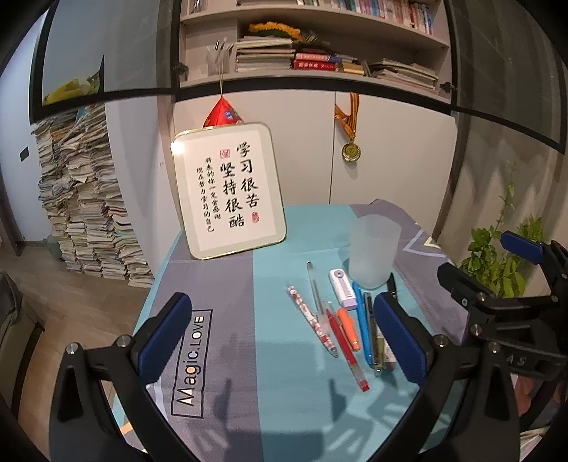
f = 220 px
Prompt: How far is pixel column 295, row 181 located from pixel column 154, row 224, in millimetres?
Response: approx. 541mm

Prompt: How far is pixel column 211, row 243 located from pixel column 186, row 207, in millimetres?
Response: approx. 81mm

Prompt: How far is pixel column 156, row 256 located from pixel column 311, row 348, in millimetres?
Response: approx. 798mm

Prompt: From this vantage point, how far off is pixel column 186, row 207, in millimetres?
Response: approx. 362mm

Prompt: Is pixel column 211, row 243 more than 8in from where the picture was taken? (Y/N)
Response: Y

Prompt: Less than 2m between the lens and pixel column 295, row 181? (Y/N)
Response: Y

